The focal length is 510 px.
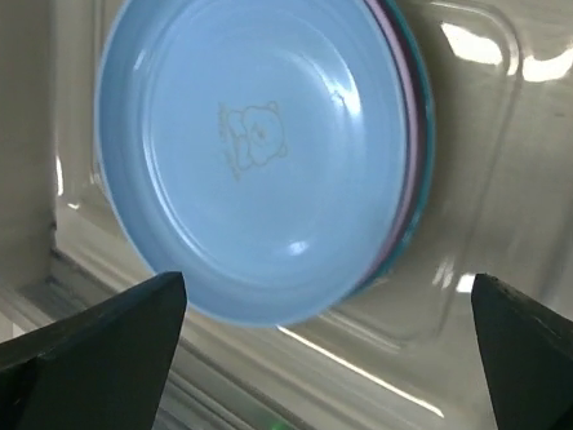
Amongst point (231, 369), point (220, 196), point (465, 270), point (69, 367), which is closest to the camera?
point (69, 367)

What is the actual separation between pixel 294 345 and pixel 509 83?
20.9 centimetres

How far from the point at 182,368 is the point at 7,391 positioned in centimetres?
36.2

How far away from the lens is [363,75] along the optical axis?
0.23 m

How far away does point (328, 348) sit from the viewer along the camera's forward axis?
0.32 m

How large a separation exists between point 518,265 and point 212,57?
195 millimetres

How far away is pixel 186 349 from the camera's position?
1.349 ft

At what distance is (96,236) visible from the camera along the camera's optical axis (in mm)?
442

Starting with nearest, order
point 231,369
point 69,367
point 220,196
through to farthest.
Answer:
point 69,367, point 220,196, point 231,369

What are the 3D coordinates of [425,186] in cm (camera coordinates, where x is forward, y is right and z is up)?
(22.7, 6.4, 1.3)

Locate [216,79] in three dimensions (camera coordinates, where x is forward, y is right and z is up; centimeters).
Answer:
(28.7, -3.8, 7.5)

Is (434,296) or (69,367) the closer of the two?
(69,367)

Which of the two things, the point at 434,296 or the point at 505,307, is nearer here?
the point at 505,307

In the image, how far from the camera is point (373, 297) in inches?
11.42

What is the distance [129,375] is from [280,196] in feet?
0.56

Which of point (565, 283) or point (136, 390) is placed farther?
point (565, 283)

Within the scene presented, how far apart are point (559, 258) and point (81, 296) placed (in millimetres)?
421

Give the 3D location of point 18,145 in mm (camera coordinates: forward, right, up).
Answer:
(432, -214, 56)

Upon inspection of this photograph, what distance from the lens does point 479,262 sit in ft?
0.81

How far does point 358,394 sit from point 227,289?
105 mm

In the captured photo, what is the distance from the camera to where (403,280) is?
10.85 inches

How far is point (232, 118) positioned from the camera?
0.29 m

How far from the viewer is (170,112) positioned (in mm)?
311
